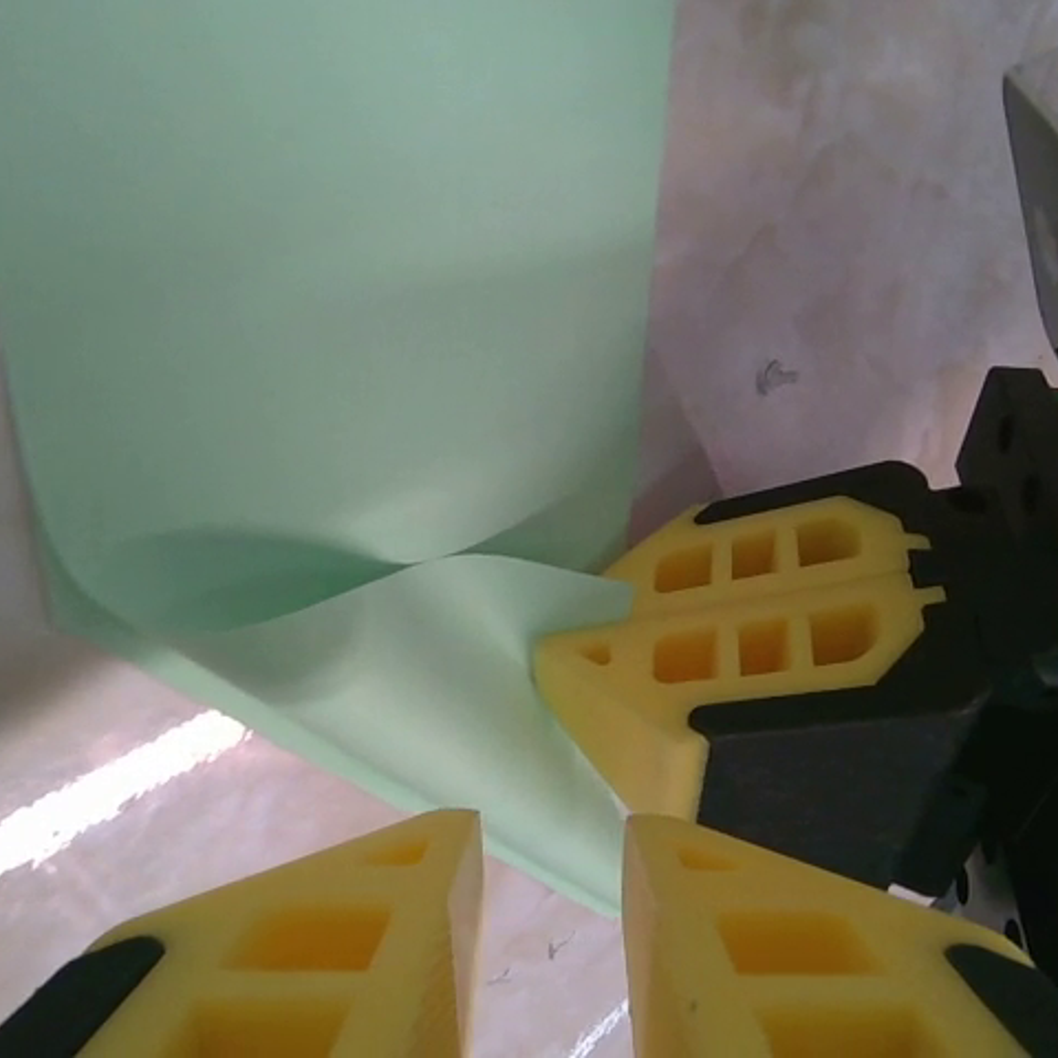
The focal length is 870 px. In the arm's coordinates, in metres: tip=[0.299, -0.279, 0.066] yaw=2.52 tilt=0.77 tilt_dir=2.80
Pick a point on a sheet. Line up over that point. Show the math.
Sheet: pixel (298, 287)
Where the gripper would land: (332, 705)
Offset right in the picture: about 0.001 m
Offset up in the picture: about 0.059 m
Picture right, in the arm's axes = (cos(yaw), sin(yaw)) = (cos(2.52), sin(2.52)) = (-0.813, 0.582)
Picture up, in the arm's axes = (-sin(yaw), cos(yaw)) = (-0.582, -0.813)
Move = offset right * picture right + offset up * picture up = 0.001 * (-0.813, 0.582) + 0.059 * (-0.582, -0.813) = (-0.035, -0.047) m
Target = tip + move = (0.299, -0.279) + (-0.035, -0.047) = (0.264, -0.326) m
Length of the move = sqrt((-0.035)^2 + (-0.047)^2) = 0.059 m
Lined up to begin with (within 0.02 m)? 0.059 >= 0.02, so no
